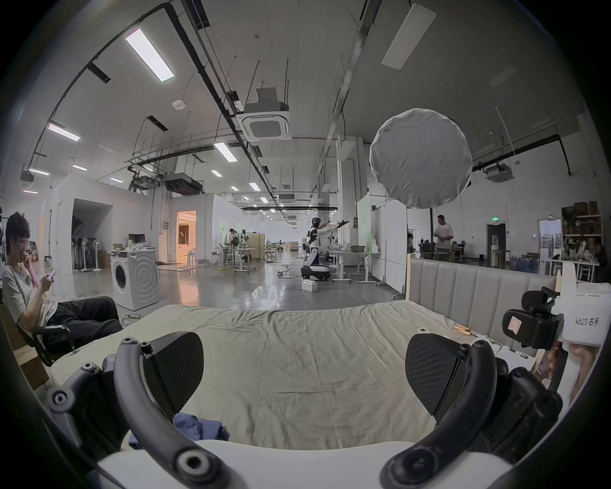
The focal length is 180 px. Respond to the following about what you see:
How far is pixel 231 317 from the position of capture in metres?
1.038

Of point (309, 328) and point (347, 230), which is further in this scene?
point (347, 230)

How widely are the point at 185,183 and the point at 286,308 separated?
6332 millimetres

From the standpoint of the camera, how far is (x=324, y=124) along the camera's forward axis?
18.146ft

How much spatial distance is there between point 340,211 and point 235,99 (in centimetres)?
514.5

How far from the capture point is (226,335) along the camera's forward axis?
808 millimetres

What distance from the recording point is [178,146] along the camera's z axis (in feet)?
17.870

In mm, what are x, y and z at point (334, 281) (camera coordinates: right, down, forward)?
(687, 888, 4291)

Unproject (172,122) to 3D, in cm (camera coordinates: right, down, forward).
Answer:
(-465.2, -428.1, 419.2)

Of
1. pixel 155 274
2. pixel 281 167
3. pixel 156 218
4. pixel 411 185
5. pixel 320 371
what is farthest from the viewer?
pixel 281 167

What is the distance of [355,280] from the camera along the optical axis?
432.0cm

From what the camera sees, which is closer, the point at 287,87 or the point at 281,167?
the point at 287,87

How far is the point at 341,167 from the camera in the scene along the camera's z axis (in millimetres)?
6354

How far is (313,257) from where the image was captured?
4503 mm

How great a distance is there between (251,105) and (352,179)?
15.098 ft

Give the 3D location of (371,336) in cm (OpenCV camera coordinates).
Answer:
(33.6, 47.0, 81.8)

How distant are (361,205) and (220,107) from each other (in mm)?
4104

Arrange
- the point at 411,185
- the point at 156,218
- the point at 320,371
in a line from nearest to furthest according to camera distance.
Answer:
the point at 320,371, the point at 411,185, the point at 156,218

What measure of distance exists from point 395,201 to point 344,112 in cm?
384.3

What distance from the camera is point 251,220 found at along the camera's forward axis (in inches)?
308.60

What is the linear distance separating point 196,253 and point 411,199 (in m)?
7.553

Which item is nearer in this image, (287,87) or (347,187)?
(287,87)

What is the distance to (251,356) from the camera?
0.653 meters
